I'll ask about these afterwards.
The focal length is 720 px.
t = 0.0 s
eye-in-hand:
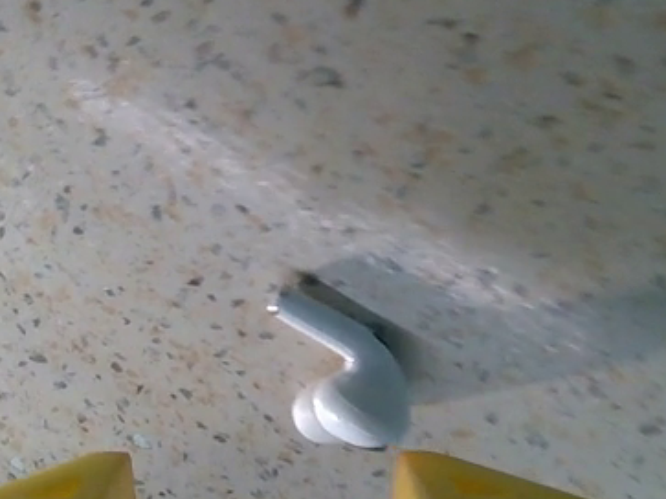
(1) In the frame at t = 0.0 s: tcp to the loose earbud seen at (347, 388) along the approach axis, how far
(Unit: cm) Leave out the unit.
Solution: 3.3
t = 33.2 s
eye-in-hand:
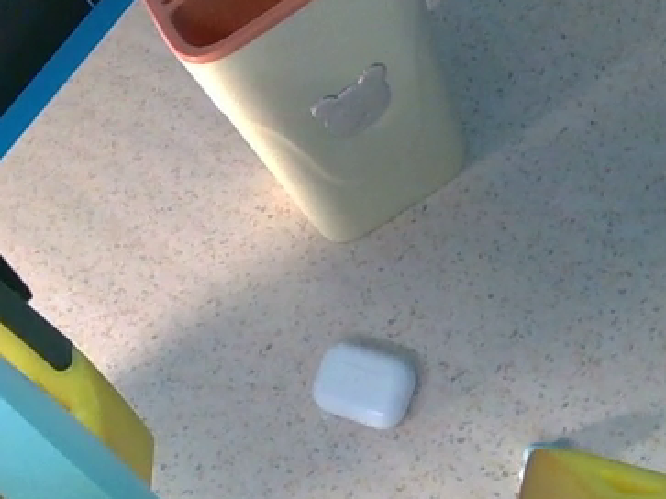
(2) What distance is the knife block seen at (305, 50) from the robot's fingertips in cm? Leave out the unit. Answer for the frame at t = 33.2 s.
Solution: 29.6
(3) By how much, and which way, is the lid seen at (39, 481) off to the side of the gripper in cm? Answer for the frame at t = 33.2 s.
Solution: left: 2.7
